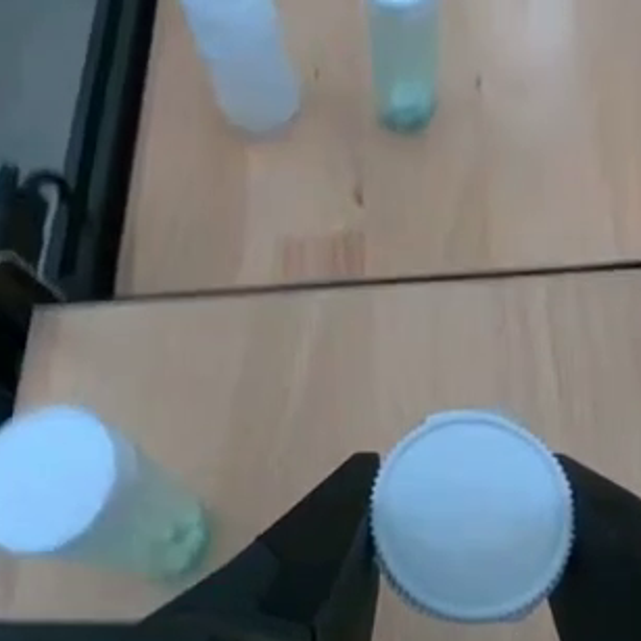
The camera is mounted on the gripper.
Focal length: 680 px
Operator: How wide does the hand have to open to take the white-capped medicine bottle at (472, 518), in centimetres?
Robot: Close to 2.7cm.
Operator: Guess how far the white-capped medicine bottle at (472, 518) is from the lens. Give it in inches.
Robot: Somewhere near 3.5in.
